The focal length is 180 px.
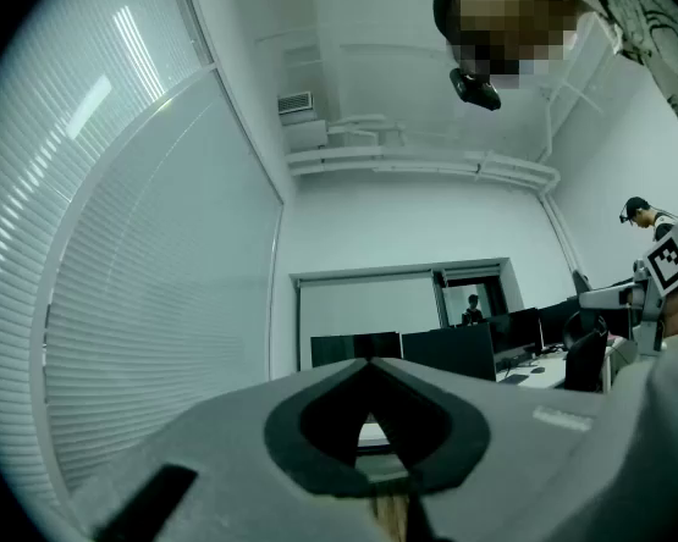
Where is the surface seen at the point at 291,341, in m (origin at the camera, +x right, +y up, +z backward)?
(-0.417, -0.601, -1.529)

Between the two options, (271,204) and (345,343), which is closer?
(345,343)

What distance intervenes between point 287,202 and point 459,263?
5.563 feet

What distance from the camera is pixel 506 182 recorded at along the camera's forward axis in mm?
1724

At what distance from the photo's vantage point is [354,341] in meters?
1.18

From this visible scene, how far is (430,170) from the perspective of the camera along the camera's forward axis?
159.9cm

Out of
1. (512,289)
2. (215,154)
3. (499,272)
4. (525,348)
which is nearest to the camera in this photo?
(215,154)

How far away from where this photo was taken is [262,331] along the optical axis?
3.814ft

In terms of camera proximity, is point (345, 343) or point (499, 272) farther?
point (499, 272)

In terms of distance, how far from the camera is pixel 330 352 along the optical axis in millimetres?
1180

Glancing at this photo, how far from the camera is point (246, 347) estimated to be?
971 mm

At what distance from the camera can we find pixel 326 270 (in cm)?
157.1

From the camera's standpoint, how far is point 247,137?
965mm

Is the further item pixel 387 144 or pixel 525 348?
pixel 387 144

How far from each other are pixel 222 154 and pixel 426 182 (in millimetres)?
1931

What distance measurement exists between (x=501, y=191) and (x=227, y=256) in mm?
2847

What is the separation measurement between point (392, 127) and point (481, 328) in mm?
1848

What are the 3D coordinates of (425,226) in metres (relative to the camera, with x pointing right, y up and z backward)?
(0.818, 0.431, -1.610)

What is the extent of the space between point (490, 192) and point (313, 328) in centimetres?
250.2

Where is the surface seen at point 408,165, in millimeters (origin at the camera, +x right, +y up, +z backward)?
(658, 1042, -1576)

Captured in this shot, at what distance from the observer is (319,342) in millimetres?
1208

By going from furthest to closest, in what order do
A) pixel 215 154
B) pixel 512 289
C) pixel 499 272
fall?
pixel 499 272 > pixel 512 289 > pixel 215 154

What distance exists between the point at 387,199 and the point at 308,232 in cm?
87.0
